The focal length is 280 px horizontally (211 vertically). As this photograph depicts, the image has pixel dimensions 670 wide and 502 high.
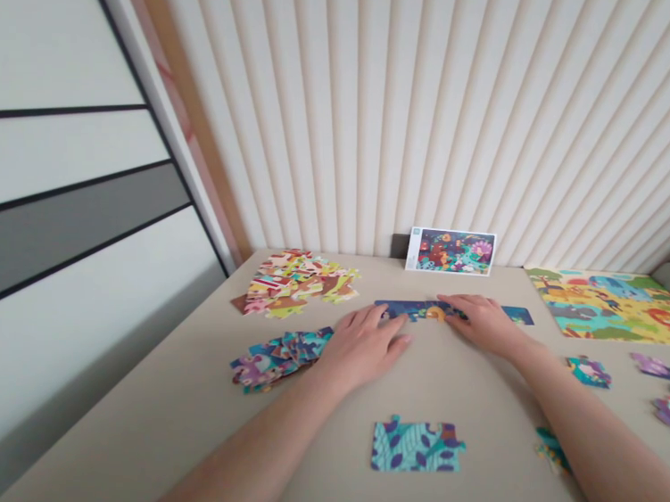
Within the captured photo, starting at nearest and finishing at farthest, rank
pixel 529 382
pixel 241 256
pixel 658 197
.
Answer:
pixel 529 382 < pixel 658 197 < pixel 241 256

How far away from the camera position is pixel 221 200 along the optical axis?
59.1 centimetres

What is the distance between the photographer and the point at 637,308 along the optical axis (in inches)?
16.15

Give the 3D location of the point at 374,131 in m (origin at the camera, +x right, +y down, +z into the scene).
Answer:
(0.149, -0.620, 1.024)

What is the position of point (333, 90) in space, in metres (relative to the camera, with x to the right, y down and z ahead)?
(-0.010, -0.752, 0.947)

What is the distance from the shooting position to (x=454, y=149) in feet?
3.196

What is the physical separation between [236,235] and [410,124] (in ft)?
2.661

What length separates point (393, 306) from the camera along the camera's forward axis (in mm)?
481

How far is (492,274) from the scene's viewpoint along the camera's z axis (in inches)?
20.99

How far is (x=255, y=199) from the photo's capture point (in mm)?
1383

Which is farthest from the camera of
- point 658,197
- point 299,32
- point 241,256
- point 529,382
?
point 299,32

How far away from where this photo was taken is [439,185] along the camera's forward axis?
110.4cm

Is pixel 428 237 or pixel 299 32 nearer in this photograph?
pixel 428 237

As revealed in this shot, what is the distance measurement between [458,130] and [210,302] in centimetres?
103.3

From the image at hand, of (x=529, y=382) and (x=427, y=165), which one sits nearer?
(x=529, y=382)

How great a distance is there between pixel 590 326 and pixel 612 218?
0.272 metres

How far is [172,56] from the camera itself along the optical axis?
40.6 centimetres

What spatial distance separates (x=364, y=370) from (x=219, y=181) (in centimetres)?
47.0

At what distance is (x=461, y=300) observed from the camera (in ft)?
1.321

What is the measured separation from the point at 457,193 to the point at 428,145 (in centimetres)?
29.3

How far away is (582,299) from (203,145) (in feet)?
2.526

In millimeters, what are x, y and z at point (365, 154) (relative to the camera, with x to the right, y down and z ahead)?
(122, -524, 1104)

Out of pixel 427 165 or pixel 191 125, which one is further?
pixel 427 165
